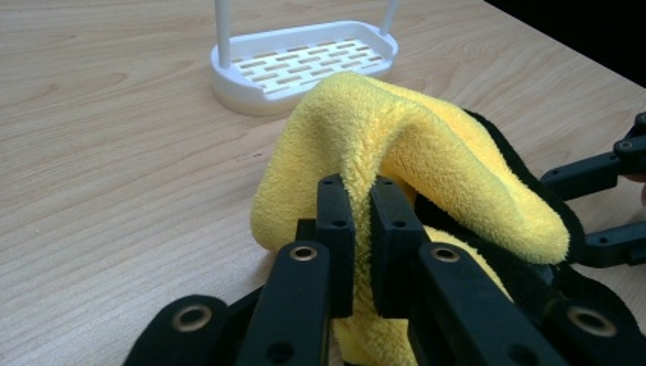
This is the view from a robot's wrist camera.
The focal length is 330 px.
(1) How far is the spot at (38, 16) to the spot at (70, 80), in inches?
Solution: Around 3.7 in.
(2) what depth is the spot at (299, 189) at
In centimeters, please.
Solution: Roughly 13.1 cm from the viewpoint.
